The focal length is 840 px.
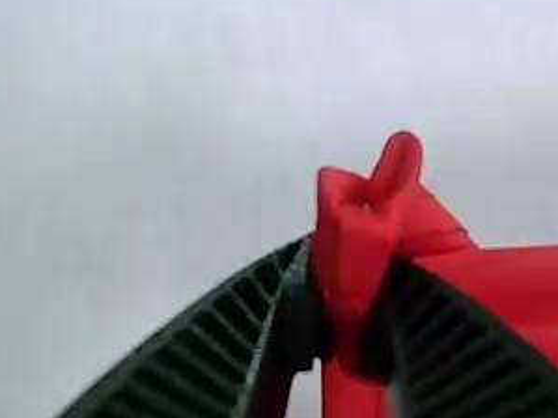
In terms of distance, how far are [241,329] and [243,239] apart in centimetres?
13.6

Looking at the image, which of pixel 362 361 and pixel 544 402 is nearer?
pixel 544 402

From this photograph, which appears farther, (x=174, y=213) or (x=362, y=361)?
(x=174, y=213)

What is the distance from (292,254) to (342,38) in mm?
143

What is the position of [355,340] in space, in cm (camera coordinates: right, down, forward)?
(1.2, 2.0, 12.8)

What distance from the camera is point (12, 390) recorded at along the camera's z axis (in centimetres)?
25.4

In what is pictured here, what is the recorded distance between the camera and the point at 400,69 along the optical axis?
25.4 cm

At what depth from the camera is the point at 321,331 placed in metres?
0.129

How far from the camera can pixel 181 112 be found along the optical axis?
0.267 metres

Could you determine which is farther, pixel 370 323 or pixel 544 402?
pixel 370 323

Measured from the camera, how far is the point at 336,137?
25.3 centimetres

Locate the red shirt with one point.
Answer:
(381, 211)

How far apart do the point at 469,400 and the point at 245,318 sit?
3.4cm

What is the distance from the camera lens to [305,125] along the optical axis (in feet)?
0.841

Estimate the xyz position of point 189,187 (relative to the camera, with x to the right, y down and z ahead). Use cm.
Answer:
(-2.7, -0.7, 25.9)

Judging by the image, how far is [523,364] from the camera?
0.098 meters

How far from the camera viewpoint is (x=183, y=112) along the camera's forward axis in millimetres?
267

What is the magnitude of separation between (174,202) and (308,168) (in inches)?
1.64
